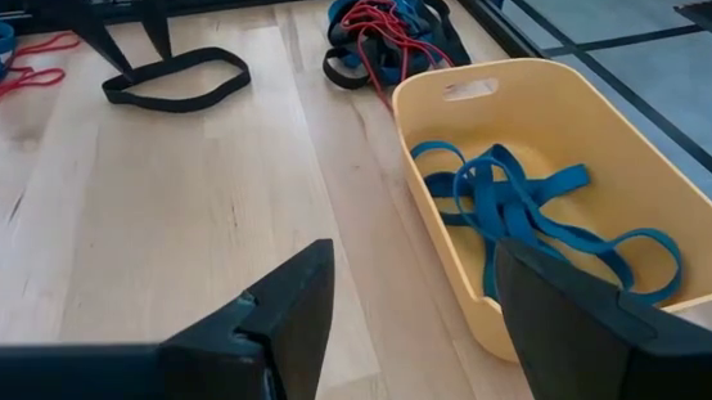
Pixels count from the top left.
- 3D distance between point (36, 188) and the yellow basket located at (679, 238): 465 mm
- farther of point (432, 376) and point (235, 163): point (235, 163)
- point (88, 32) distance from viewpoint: 305 mm
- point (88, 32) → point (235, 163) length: 141 mm
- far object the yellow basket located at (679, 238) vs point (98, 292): point (98, 292)
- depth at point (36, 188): 345 mm
